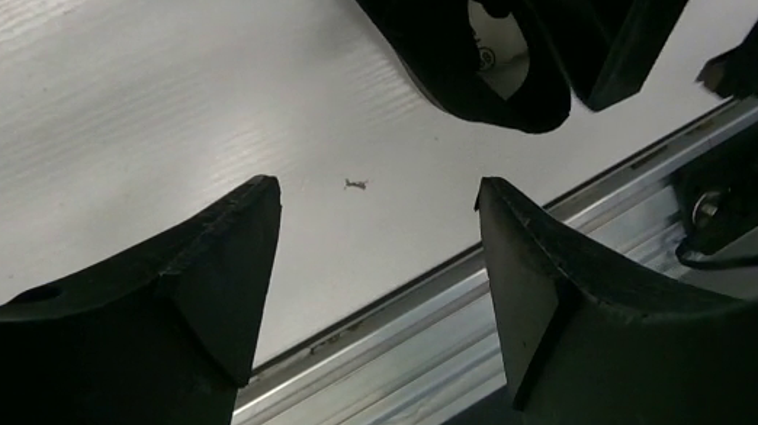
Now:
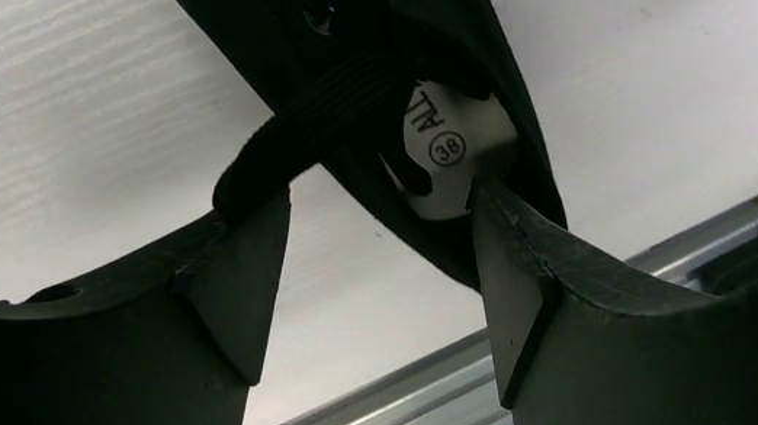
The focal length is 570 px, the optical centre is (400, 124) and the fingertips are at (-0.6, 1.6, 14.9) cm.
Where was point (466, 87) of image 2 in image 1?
[494, 9]
